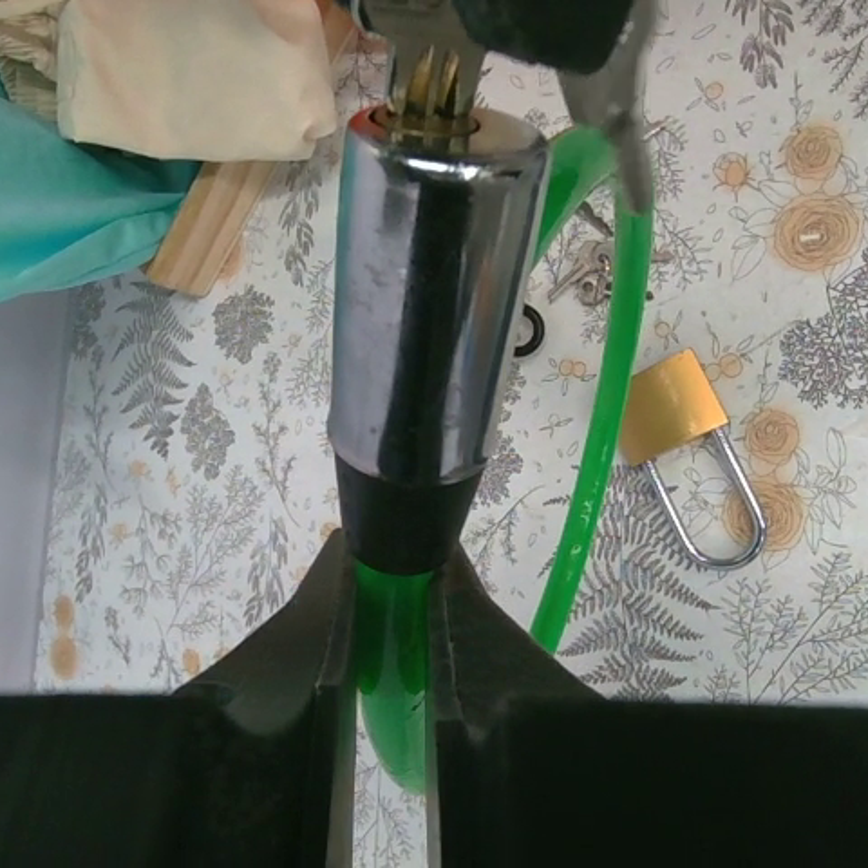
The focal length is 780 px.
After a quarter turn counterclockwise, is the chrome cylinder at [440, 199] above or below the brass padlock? below
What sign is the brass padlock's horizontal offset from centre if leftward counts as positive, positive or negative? negative
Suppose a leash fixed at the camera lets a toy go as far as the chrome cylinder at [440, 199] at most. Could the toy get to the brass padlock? no
